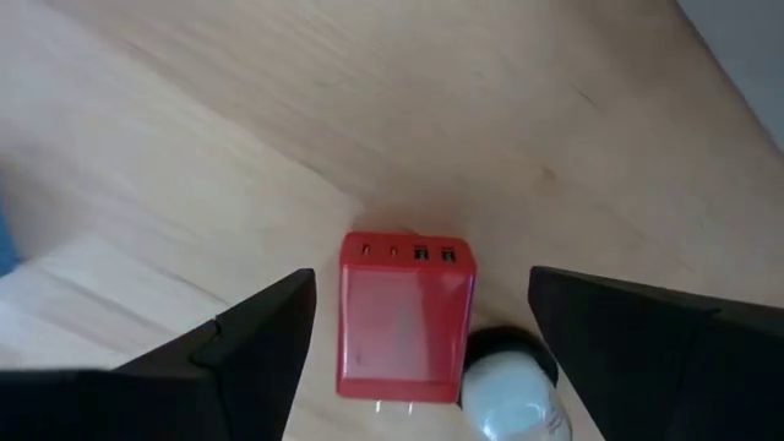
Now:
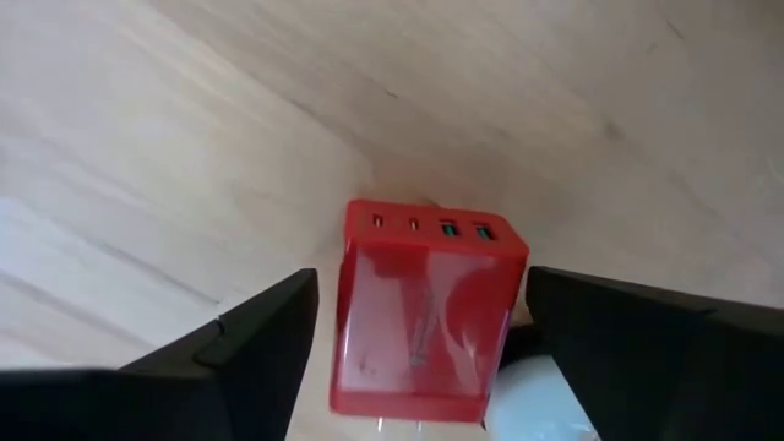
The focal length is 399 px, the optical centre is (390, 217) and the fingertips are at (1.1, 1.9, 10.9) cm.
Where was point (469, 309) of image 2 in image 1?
[437, 315]
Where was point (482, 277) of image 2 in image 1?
[445, 290]
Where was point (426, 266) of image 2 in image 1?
[402, 283]
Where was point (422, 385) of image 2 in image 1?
[407, 373]
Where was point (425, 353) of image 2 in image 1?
[407, 349]
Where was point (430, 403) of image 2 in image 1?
[416, 388]
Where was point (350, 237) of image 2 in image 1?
[345, 262]
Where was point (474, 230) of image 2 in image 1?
[440, 254]
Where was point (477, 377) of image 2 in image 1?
[449, 368]
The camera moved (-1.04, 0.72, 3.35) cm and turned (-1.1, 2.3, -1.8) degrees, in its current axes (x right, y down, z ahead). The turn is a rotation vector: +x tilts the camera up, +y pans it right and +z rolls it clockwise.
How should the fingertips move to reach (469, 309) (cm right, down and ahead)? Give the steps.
Match in image 1: (437, 315)
Lens distortion: small
With the camera's turn undone = (437, 315) rotated by (1.1, -2.3, 1.8) degrees = (418, 308)
Disparity in x = 418 - 469 = -51 px
Pixels from centre = 418 - 390 = 28 px
Depth = (focal length · move right - pixels from centre · move ahead) / disparity = (399 · (-1.04) - 28 · 3.35) / (-51) = (-414.96 - 93.8) / (-51) = -508.76 / (-51) = 10.0 cm
Right of the camera = (x - centre x) · depth / focal length = (469 - 390) · 10.0 / 399 = 2.0 cm
Down from the camera = (y - centre y) · depth / focal length = (309 - 217) · 10.0 / 399 = 2.3 cm
From the fingertips = (right, down, depth) - fingertips = (2.0, 2.3, 10.0) - (1.1, 1.9, 10.9) = (0.9, 0.4, -0.9) cm
Between the fingers? yes
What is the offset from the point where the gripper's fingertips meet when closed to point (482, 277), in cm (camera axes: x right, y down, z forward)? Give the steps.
Match in image 1: (445, 290)
Lens distortion: small
With the camera's turn undone = (445, 290) rotated by (1.1, -2.3, 1.8) degrees = (426, 283)
Disparity in x = 426 - 482 = -56 px
Pixels from centre = 426 - 390 = 36 px
Depth = (focal length · move right - pixels from centre · move ahead) / disparity = (399 · (-1.04) - 36 · 3.35) / (-56) = (-414.96 - 120.6) / (-56) = -535.56 / (-56) = 9.6 cm
Right of the camera = (x - centre x) · depth / focal length = (482 - 390) · 9.6 / 399 = 2.2 cm
Down from the camera = (y - centre y) · depth / focal length = (277 - 217) · 9.6 / 399 = 1.4 cm
From the fingertips = (right, down, depth) - fingertips = (2.2, 1.4, 9.6) - (1.1, 1.9, 10.9) = (1.1, -0.5, -1.3) cm
Between the fingers? yes
